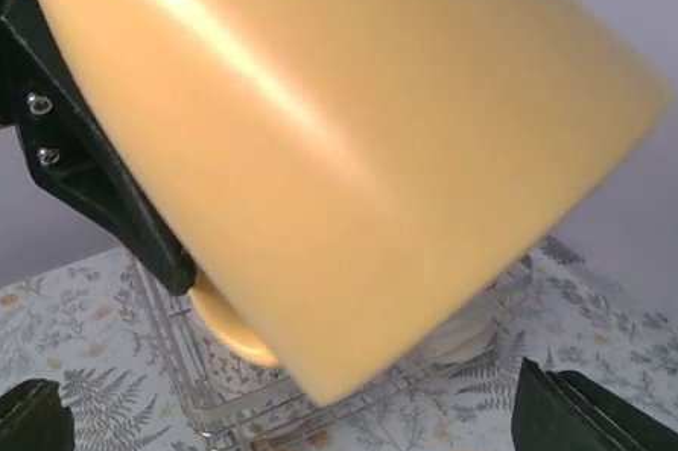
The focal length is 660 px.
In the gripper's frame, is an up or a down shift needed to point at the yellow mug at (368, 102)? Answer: Up.
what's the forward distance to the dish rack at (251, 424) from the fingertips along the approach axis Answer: Approx. 307mm.
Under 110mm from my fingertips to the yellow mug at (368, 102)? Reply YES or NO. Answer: YES.
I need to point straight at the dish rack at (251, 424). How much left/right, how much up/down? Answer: 43mm left, then 320mm down.
